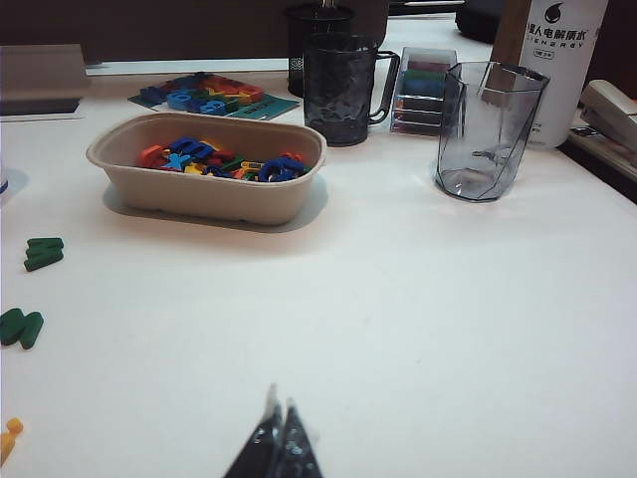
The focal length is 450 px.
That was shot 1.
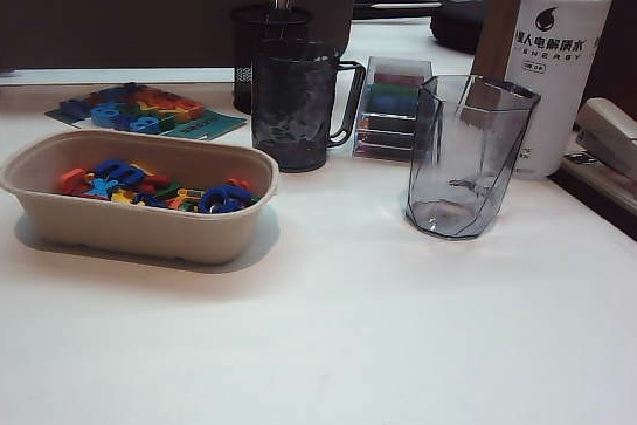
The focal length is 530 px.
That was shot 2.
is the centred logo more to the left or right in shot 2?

right

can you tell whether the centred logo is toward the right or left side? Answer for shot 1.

right

